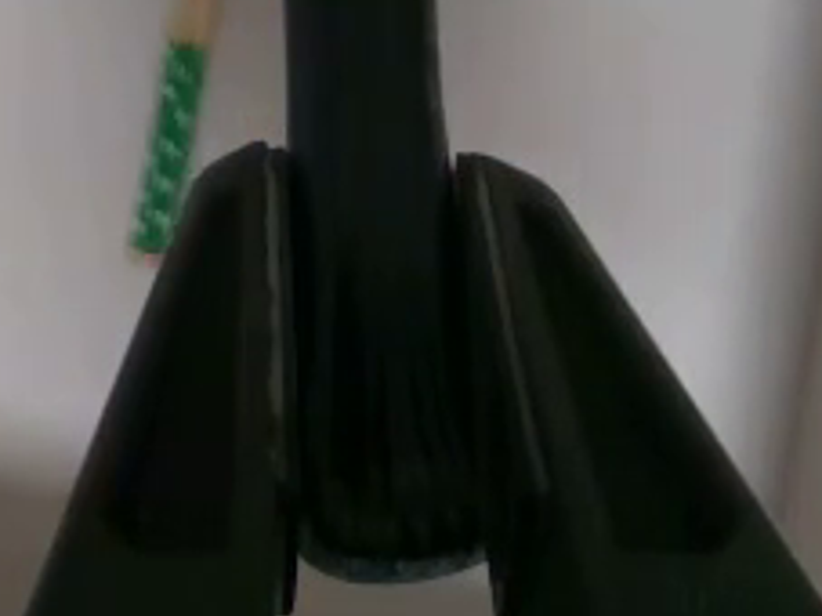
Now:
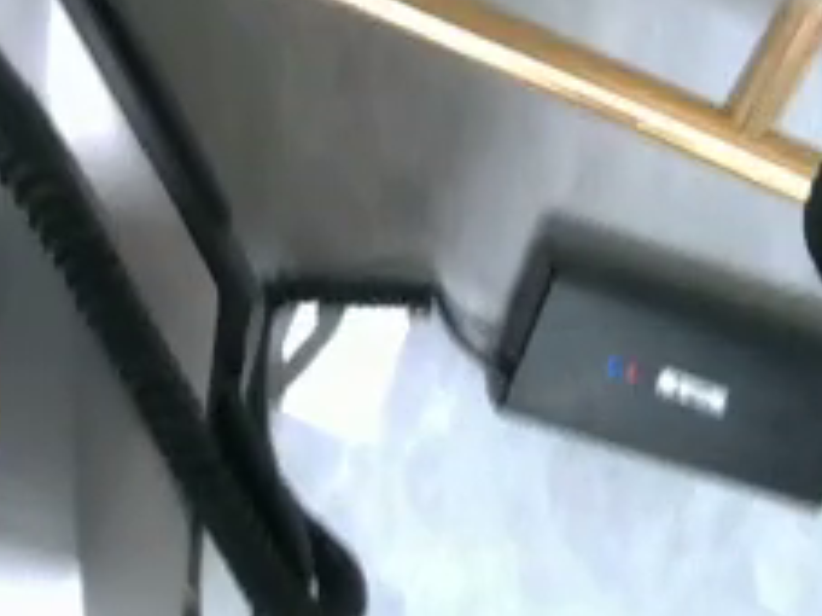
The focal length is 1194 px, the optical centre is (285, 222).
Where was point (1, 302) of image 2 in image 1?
out of view
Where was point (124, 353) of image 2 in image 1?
out of view
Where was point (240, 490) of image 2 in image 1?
out of view
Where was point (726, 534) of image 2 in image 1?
out of view
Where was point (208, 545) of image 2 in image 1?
out of view
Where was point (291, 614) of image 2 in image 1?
out of view
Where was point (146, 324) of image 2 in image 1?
out of view
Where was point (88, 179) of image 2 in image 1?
out of view
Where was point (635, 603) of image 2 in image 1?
out of view
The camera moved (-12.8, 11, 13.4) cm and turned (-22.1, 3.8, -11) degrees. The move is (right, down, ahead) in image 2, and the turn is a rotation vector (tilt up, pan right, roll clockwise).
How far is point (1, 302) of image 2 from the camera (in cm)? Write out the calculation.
Same point in image 1: out of view, so can't triangulate
Depth ≈ 46.2 cm
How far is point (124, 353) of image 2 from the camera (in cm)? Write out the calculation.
Same point in image 1: out of view, so can't triangulate
Depth ≈ 46.5 cm
